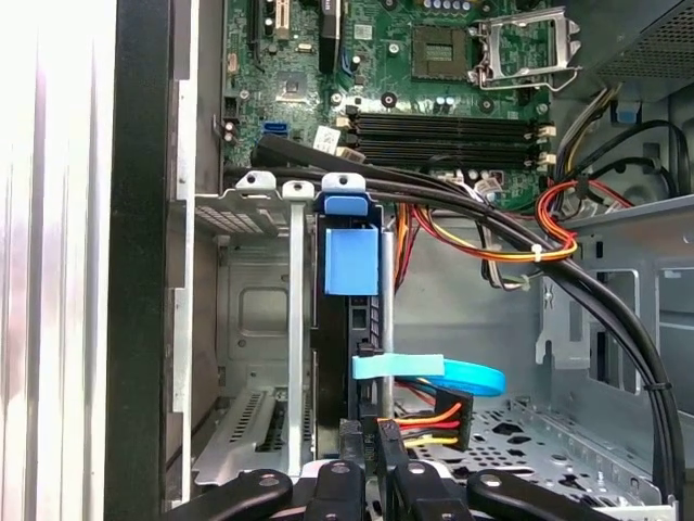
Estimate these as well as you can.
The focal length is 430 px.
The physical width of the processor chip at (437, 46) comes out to 1.6 inches.
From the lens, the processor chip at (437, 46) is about 12.7 inches away.
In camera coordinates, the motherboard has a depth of 12.5 inches.
